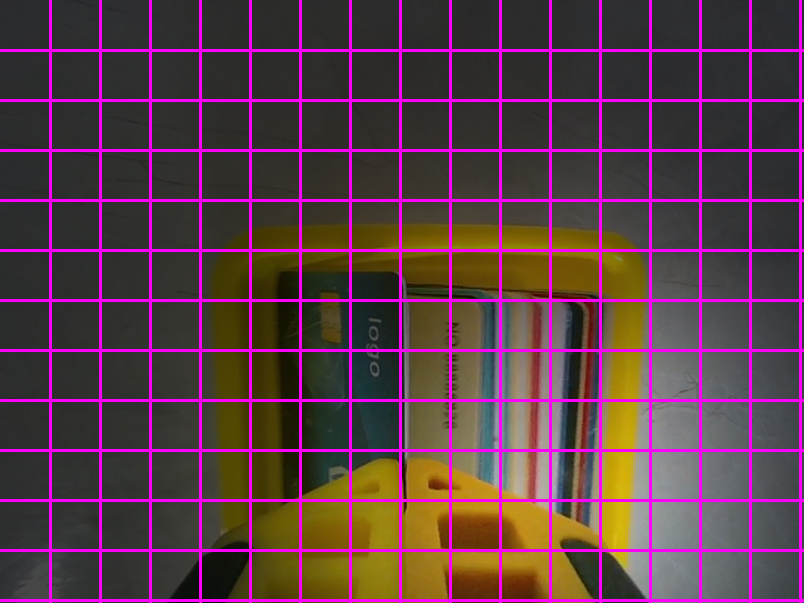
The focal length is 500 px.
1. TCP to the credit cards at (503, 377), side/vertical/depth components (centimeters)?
Relative to the jaws and in their own frame, the credit cards at (503, 377) is 2.4 cm right, 0.5 cm up and 3.0 cm forward.
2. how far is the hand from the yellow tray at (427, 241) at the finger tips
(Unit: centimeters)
The distance from the fingertips to the yellow tray at (427, 241) is 6.4 cm.
